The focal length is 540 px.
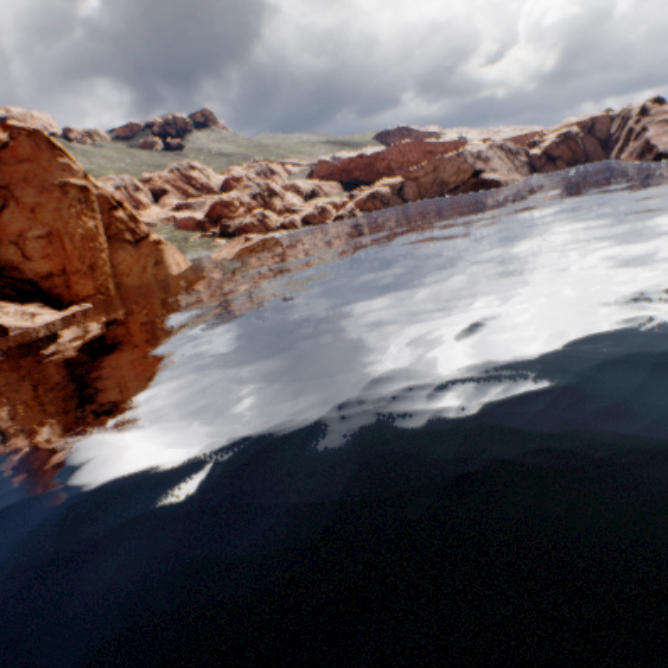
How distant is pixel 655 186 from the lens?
62.3m

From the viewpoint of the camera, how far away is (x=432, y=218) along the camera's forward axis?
75.6m

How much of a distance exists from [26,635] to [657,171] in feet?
295

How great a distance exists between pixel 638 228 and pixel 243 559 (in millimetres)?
40974

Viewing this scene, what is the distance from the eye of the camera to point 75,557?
15.0m

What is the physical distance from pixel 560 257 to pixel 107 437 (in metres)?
30.7

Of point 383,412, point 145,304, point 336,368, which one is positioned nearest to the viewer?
point 383,412

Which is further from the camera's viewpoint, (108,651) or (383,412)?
(383,412)

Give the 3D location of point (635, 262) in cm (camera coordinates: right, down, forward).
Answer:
(1844, -433, 3201)

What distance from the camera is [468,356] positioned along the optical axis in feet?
75.3

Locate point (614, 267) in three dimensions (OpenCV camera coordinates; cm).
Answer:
(1704, -398, 3179)

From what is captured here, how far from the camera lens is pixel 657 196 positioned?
55.0 metres

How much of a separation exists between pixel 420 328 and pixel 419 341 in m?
2.14

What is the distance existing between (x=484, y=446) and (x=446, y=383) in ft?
17.4

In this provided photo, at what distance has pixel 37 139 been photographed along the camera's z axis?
207ft

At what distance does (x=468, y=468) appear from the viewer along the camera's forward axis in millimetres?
14701

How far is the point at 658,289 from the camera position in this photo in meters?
26.2

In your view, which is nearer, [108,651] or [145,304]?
[108,651]

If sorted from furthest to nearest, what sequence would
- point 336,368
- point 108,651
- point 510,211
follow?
point 510,211 → point 336,368 → point 108,651

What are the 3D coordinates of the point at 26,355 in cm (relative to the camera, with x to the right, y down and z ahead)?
(-2284, 178, 4256)

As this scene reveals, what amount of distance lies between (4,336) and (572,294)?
49484 millimetres

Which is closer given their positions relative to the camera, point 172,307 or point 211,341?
point 211,341

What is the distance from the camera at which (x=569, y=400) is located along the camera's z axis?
17.1 meters
